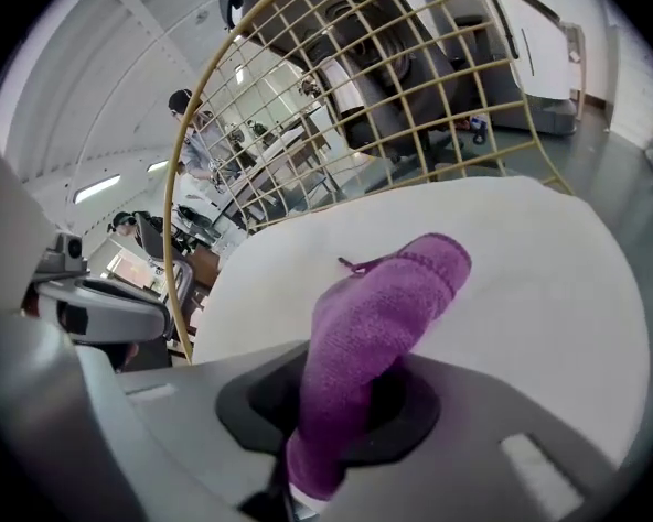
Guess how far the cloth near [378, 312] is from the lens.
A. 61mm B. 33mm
A
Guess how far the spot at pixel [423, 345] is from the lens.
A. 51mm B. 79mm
B
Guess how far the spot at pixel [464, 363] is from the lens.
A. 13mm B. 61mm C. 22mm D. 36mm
B
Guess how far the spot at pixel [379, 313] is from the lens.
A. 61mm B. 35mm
A
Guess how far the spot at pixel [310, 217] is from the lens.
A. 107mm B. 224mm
B
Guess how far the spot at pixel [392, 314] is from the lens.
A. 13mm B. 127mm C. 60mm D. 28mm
C
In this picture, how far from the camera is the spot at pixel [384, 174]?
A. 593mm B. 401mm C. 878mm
C
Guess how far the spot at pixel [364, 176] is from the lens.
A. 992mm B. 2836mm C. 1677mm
A
